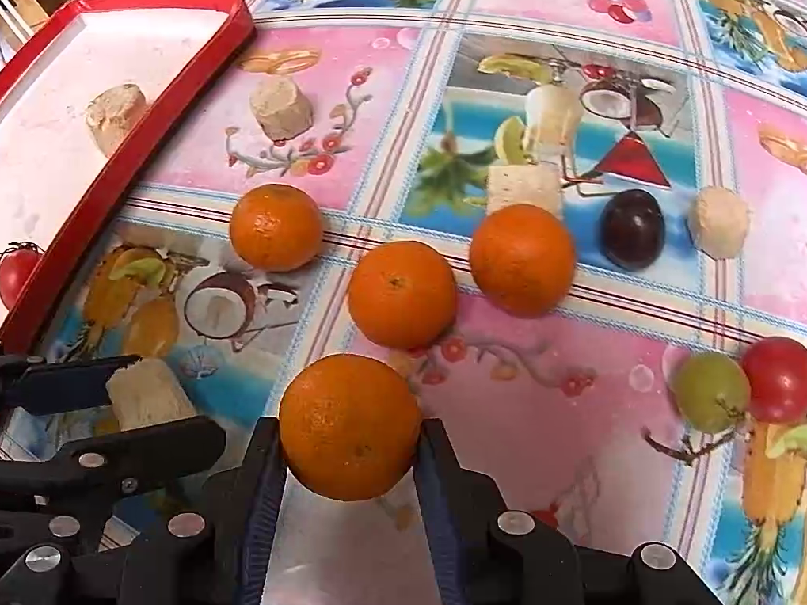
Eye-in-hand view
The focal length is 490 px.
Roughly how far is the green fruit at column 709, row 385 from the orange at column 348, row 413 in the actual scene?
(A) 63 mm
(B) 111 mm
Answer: (B) 111 mm
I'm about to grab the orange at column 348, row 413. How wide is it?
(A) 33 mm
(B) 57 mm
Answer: (A) 33 mm
